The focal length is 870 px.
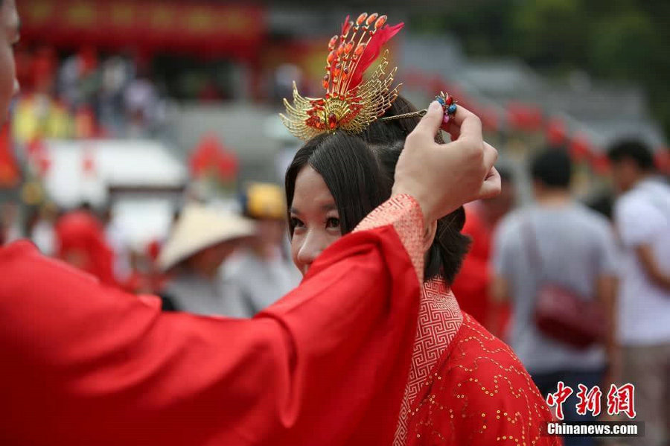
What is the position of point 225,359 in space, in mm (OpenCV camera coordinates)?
(-148, 185, 1179)

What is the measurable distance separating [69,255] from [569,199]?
147 inches

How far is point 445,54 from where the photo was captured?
27.2 m

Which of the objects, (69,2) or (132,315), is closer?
(132,315)

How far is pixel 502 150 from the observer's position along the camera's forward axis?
16203 millimetres

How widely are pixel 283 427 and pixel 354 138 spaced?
78 cm

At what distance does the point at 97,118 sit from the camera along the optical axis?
2034 cm

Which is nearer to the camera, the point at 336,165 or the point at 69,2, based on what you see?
the point at 336,165

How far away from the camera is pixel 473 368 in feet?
5.33

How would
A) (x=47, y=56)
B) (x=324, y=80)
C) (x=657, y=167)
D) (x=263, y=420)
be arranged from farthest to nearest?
1. (x=47, y=56)
2. (x=657, y=167)
3. (x=324, y=80)
4. (x=263, y=420)

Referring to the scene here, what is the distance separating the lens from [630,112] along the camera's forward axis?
74.8ft

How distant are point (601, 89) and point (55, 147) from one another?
15.2 m

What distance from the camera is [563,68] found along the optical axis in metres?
32.4

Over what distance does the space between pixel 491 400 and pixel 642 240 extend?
3170 mm

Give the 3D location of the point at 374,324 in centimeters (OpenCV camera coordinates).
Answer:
(6, 15, 130)

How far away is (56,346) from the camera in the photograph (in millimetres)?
1108

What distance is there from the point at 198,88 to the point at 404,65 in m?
6.26

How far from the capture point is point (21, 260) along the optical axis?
1.17m

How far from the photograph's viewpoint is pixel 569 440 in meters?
3.59

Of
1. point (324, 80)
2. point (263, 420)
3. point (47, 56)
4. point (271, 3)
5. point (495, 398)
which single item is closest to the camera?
point (263, 420)

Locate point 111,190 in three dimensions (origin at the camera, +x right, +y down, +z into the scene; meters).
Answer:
(-2.90, -0.42, 11.25)

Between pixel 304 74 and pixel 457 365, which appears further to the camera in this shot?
pixel 304 74

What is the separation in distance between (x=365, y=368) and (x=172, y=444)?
30cm
